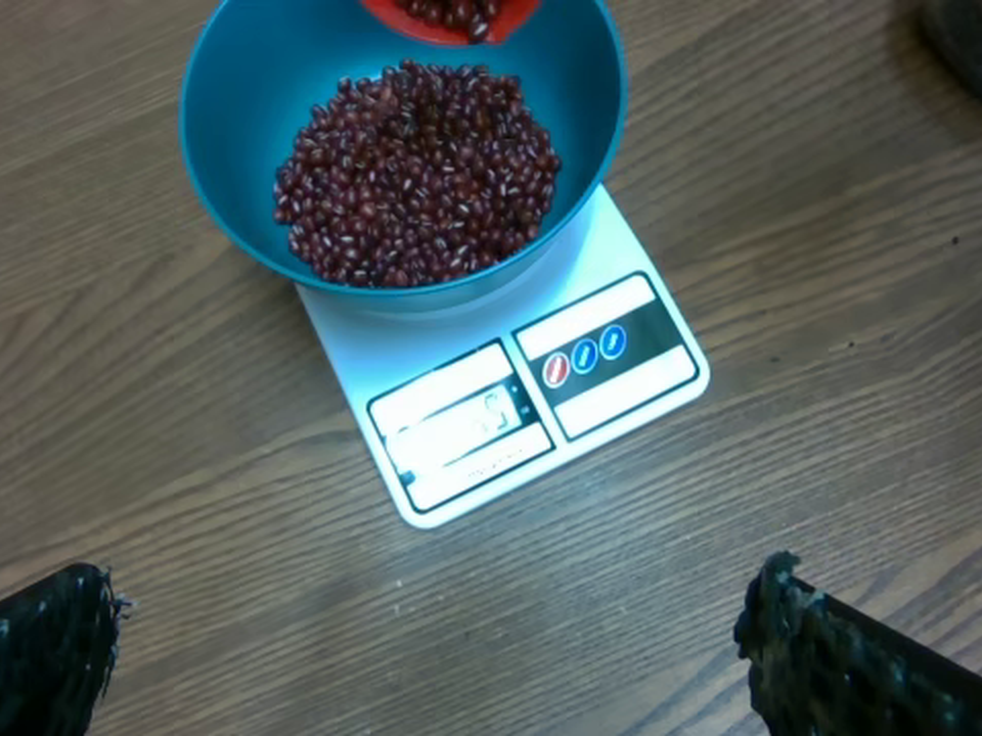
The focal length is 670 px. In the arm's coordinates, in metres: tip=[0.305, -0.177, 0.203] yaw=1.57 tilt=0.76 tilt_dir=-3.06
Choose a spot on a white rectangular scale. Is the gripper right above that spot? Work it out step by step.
White rectangular scale: pixel (502, 381)
Spot straight below the gripper: (469, 588)
Offset right in the image ≈ 0.015 m
Offset up in the image ≈ 0.089 m
Image right, in the arm's axes = (cos(yaw), sin(yaw)) = (cos(1.57), sin(1.57)) = (0.001, 1.000)
Image up, in the arm's axes = (-sin(yaw), cos(yaw)) = (-1.000, 0.001)
Move = offset right × image right + offset up × image up = 0.015 × (0.001, 1.000) + 0.089 × (-1.000, 0.001) = (-0.089, 0.015) m
New position = tip + move = (0.305, -0.177) + (-0.089, 0.015) = (0.216, -0.162) m
Length of the move = √((-0.089)² + 0.015²) = 0.090 m
Lined up (within 0.02 m)? 0.090 ≥ 0.02, so no
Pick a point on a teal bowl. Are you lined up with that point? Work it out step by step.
Teal bowl: pixel (279, 50)
Spot straight below the gripper: (469, 588)
Offset right in the image ≈ -0.080 m
Offset up in the image ≈ 0.223 m
Image right, in the arm's axes = (cos(yaw), sin(yaw)) = (cos(1.57), sin(1.57)) = (0.001, 1.000)
Image up, in the arm's axes = (-sin(yaw), cos(yaw)) = (-1.000, 0.001)
Move = offset right × image right + offset up × image up = -0.080 × (0.001, 1.000) + 0.223 × (-1.000, 0.001) = (-0.223, -0.080) m
New position = tip + move = (0.305, -0.177) + (-0.223, -0.080) = (0.082, -0.257) m
Length of the move = √((-0.223)² + (-0.080)²) = 0.237 m
Lined up (within 0.02 m)? 0.237 ≥ 0.02, so no
